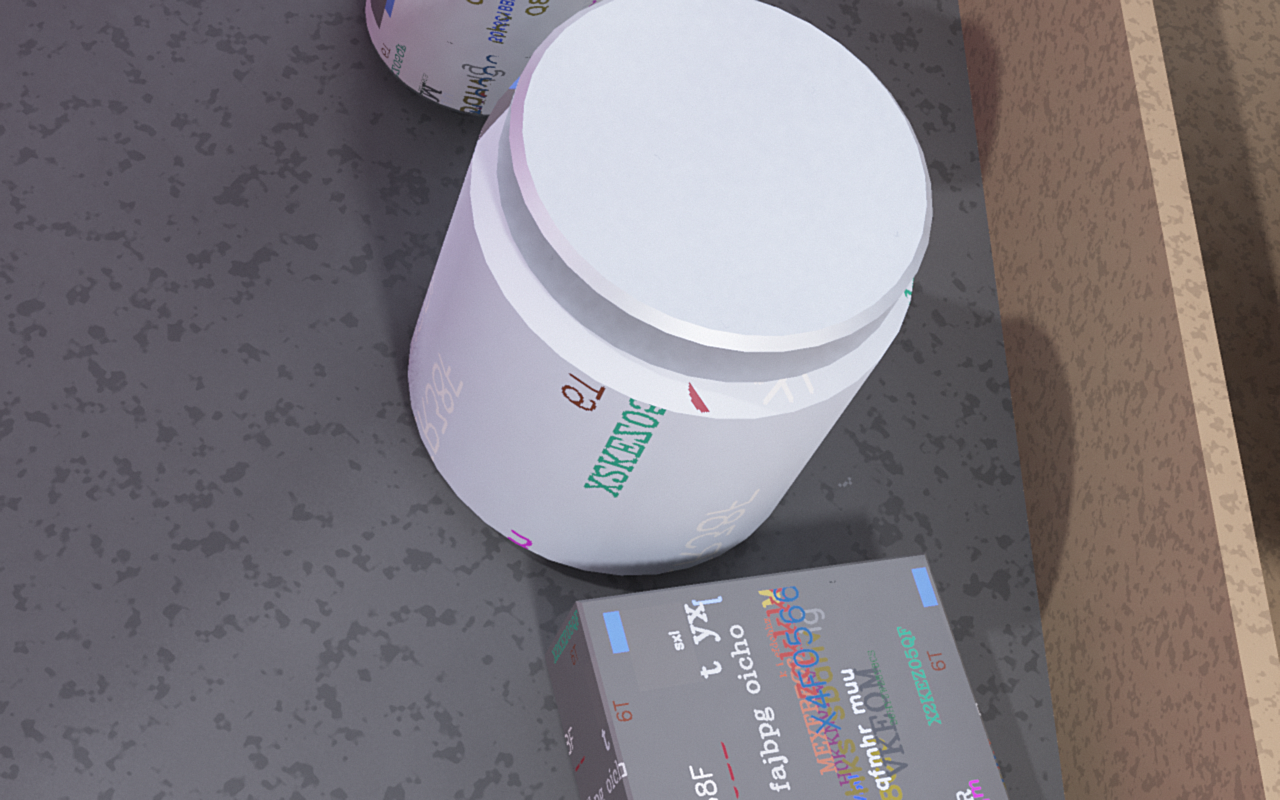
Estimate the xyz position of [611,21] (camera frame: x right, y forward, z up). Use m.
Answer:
(-0.005, 0.397, 0.071)

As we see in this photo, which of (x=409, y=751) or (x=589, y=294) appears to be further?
(x=409, y=751)

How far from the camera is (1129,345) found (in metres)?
0.443

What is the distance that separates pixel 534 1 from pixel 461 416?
0.319 feet

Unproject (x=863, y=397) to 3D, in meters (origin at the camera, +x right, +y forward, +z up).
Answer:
(0.051, 0.487, 0.001)

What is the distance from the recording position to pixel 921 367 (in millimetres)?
496

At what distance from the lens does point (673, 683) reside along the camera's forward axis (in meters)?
0.407

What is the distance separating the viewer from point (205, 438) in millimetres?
438

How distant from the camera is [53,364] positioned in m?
0.437

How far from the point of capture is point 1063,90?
0.488 metres

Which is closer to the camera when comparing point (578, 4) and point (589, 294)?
point (589, 294)

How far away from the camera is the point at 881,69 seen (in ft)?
1.766

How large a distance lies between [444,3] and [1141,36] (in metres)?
0.151

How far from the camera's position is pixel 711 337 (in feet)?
1.212

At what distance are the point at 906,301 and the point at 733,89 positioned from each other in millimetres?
53

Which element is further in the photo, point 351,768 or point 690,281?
point 351,768

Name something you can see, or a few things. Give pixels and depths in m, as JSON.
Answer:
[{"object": "jar", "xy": [665, 280], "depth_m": 0.372}]

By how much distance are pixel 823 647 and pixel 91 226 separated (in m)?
0.180
